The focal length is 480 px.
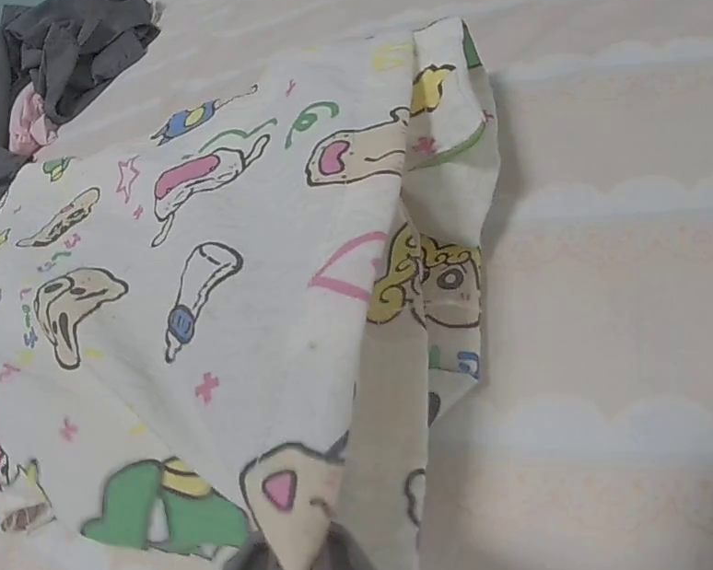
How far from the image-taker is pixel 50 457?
129 millimetres

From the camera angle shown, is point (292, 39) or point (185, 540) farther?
point (292, 39)

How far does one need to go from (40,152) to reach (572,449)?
1.714 ft

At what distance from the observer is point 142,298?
13.3 cm

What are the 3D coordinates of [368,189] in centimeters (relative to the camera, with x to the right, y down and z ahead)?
(0.3, -2.3, 11.6)

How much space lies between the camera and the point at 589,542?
0.331ft

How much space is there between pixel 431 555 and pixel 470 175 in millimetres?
111

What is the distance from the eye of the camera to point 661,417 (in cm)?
11.1

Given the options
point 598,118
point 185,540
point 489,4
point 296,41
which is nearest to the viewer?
point 185,540

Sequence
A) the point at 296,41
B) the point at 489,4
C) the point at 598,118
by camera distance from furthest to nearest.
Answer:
the point at 296,41
the point at 489,4
the point at 598,118

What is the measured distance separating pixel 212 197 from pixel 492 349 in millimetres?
98

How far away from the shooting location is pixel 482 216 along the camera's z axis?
0.505ft

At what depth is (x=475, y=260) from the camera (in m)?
0.152

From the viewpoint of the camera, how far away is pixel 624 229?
0.473 feet

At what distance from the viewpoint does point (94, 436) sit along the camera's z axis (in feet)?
0.420

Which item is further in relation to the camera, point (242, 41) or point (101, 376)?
point (242, 41)

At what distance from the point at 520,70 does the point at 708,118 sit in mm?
83

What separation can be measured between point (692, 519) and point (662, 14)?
21.4cm

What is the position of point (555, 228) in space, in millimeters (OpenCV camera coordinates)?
(66, -18, 154)

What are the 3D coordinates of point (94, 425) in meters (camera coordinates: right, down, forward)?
(-0.079, 0.044, 0.129)

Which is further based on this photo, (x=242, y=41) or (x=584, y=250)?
(x=242, y=41)

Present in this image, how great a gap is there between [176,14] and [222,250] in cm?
52.9

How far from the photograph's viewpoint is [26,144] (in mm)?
417
